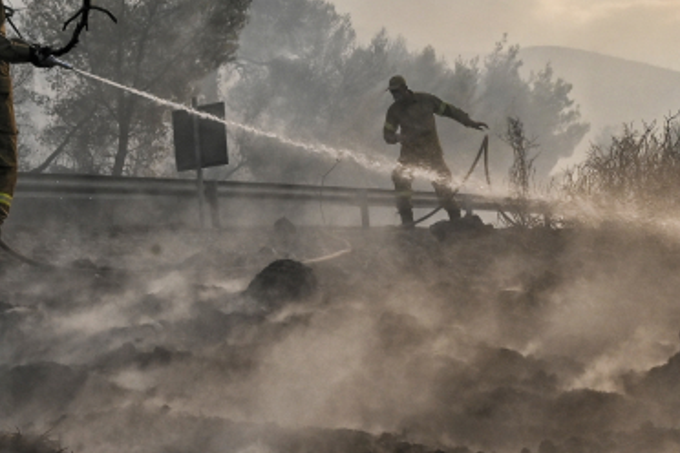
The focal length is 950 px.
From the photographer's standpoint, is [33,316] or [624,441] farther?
[33,316]

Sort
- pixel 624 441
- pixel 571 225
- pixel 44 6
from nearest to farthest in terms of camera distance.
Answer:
pixel 624 441
pixel 571 225
pixel 44 6

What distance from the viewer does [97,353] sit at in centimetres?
358

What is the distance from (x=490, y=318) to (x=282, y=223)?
4.19m

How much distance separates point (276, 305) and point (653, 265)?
94.4 inches

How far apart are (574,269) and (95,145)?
83.5 ft

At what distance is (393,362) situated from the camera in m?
3.54

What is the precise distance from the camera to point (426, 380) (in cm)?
334

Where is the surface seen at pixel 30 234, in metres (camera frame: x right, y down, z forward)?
(-2.78, 0.08, 8.47)

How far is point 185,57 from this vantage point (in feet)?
97.2

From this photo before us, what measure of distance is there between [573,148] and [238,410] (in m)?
60.6

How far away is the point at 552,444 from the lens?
2.62 metres

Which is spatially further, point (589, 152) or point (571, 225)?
point (589, 152)

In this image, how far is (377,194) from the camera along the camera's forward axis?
14.2m

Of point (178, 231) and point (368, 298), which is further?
point (178, 231)

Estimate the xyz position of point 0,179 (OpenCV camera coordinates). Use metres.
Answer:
(-2.08, -0.28, 5.78)

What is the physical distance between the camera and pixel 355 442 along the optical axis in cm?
264

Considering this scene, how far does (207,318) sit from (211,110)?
7387mm

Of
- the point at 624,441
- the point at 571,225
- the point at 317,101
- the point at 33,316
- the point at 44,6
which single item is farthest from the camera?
the point at 317,101

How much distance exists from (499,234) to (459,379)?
4.59 metres

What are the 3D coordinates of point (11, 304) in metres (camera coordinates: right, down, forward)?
(-1.56, 0.37, 4.46)

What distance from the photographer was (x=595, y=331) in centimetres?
419

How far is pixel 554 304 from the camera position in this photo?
471 centimetres
